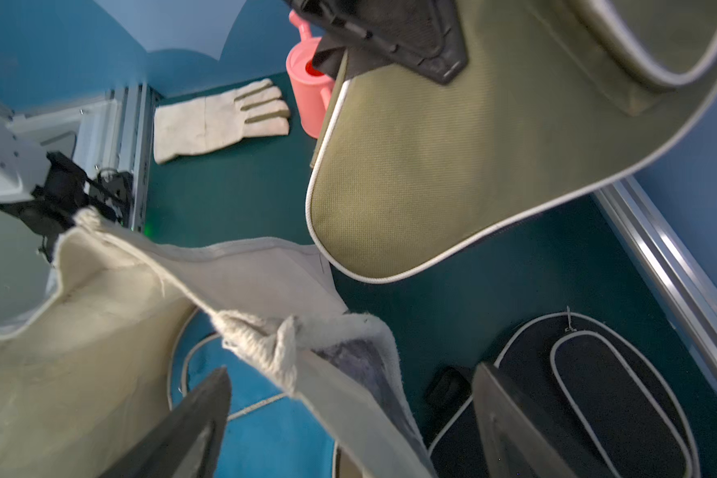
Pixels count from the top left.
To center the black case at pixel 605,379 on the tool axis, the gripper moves 0.301 m right and 0.191 m down.
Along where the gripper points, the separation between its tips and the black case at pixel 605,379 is 0.150 m.
